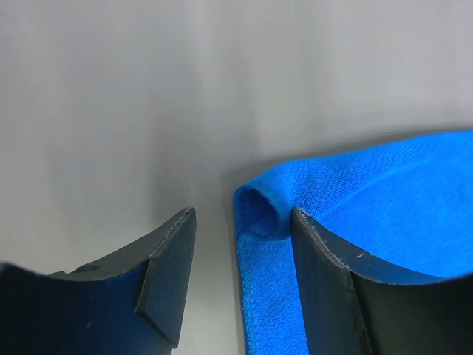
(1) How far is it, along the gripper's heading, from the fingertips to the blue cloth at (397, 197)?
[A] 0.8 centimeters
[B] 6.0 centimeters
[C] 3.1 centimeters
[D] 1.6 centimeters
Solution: C
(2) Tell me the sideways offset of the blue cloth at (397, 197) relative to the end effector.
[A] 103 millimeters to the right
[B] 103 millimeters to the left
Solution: A
